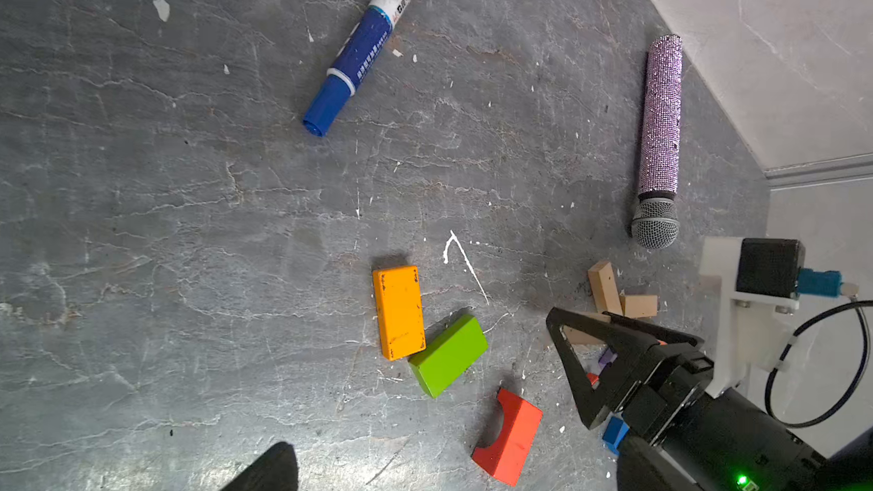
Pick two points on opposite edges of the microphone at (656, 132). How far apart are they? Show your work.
Physical size ≈ 24.2 cm
Opposite edges: (654, 249), (658, 39)
Size in pixels = √((658 − 654)² + (249 − 39)²) = 210 px
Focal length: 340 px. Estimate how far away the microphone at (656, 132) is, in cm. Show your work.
Distance = focal length × physical size / size in pixels = 340 × 24.2 / 210 = 39.2 cm
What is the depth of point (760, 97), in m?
0.583
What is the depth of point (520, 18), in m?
0.313
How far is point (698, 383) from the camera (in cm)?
19.1
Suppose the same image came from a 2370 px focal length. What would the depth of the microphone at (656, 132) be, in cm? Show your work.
Distance = focal length × physical size / size in pixels = 2370 × 24.2 / 210 = 273.1 cm
